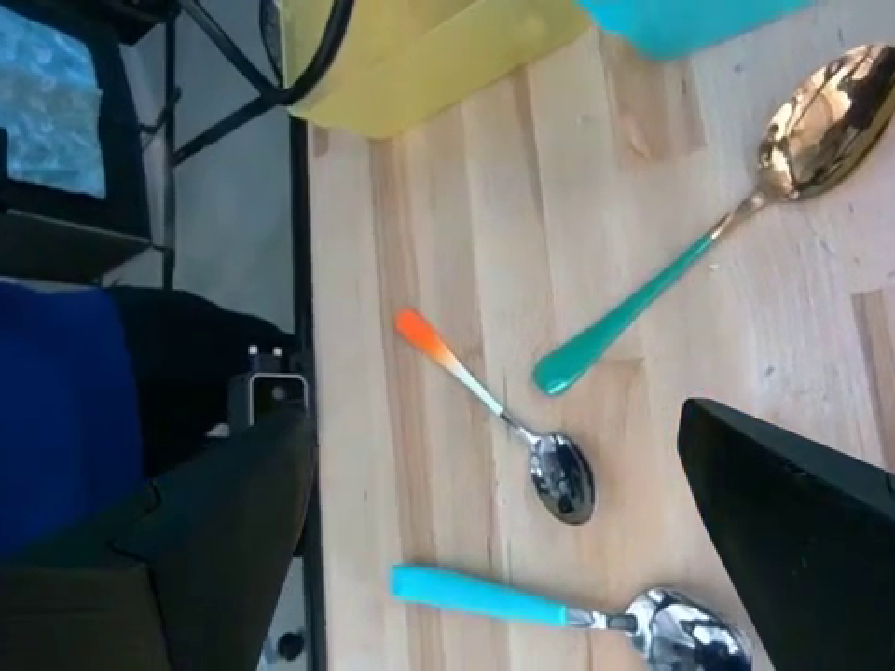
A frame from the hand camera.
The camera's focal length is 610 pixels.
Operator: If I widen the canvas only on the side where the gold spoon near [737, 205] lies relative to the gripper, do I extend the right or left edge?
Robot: Right.
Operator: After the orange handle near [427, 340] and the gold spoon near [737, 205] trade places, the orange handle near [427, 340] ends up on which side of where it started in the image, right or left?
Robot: Right.
